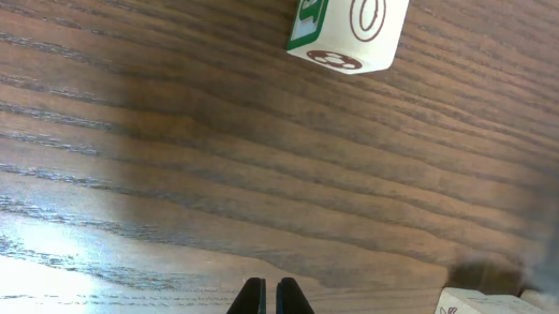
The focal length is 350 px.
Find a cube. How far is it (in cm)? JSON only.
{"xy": [350, 15], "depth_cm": 11.6}
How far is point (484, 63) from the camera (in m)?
0.178
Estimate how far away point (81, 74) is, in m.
0.118
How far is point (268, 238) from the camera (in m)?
0.152
